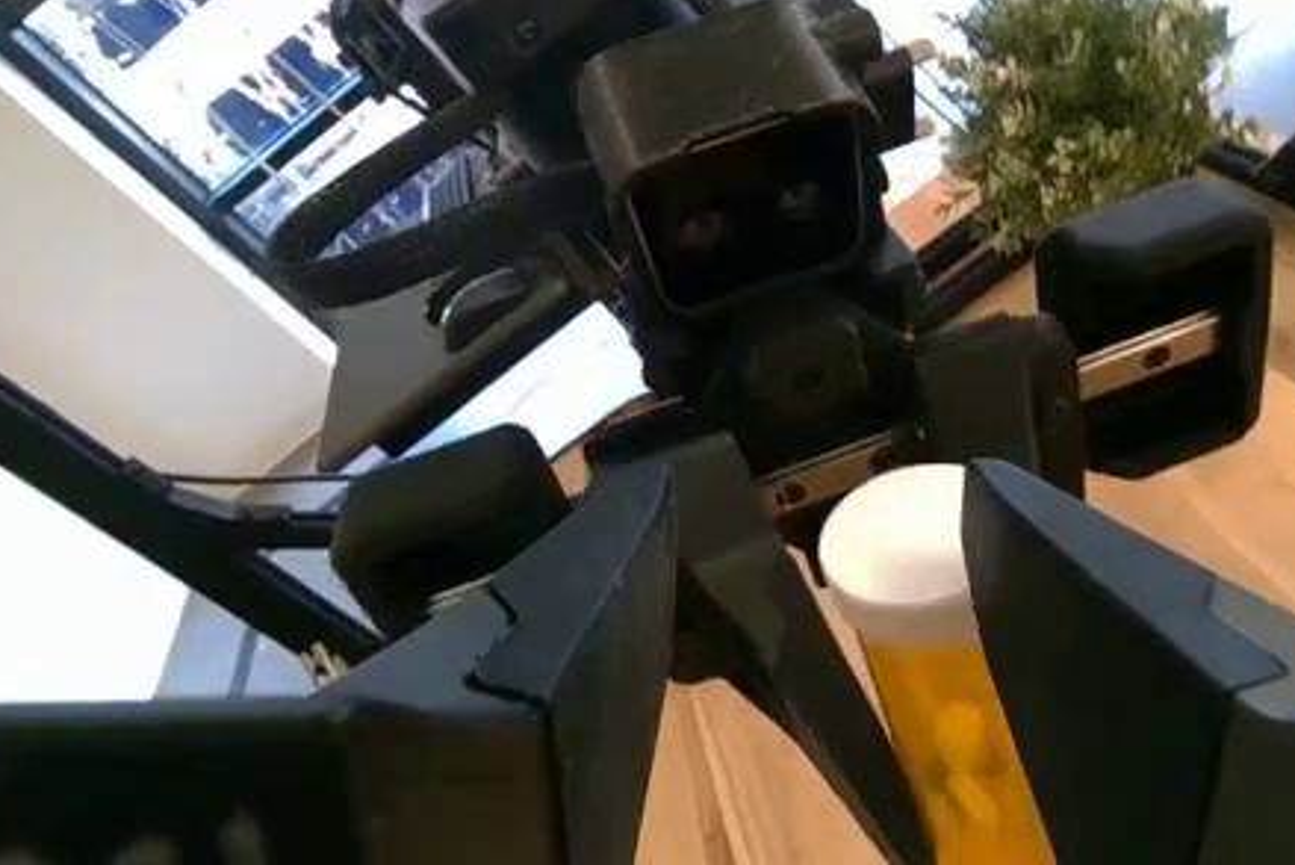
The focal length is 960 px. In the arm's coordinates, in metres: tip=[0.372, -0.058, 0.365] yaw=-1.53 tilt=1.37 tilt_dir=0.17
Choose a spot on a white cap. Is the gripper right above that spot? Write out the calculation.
White cap: pixel (892, 559)
Where the gripper would land: (884, 553)
Error right in the image ≈ 0.001 m
Error up in the image ≈ -0.001 m
Image right, in the arm's axes = (cos(yaw), sin(yaw)) = (cos(-1.53), sin(-1.53)) = (0.041, -0.999)
Image up, in the arm's axes = (-sin(yaw), cos(yaw)) = (0.999, 0.041)
Move = error right × image right + error up × image up = 0.001 × (0.041, -0.999) + (-0.001) × (0.999, 0.041) = (-0.001, -0.001) m
New position = tip + move = (0.372, -0.058) + (-0.001, -0.001) = (0.371, -0.059) m
Distance to move = √((-0.001)² + (-0.001)²) = 0.001 m
Lined up (within 0.02 m)? 0.001 < 0.02, so yes
